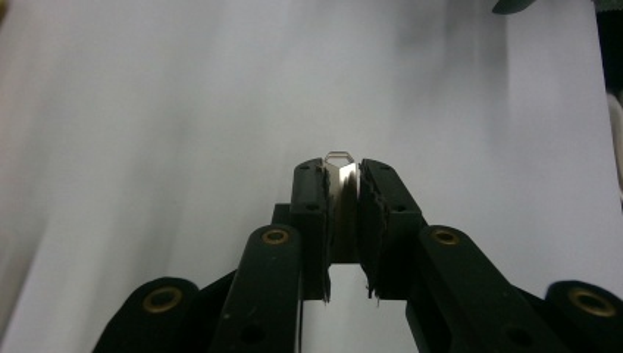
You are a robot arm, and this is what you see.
> does point 49,266 exceed 300 millimetres in distance from the camera
No
> Measure how much further back point 162,111 is relative to point 440,325. Report lengths in mm. A rough figure will do.
114 millimetres
> What depth would a depth sensor at the camera report for point 576,40, in mm? A rough figure will do.
200 millimetres
> What is the depth value of point 538,147, in mm? A rough figure will do.
179 millimetres
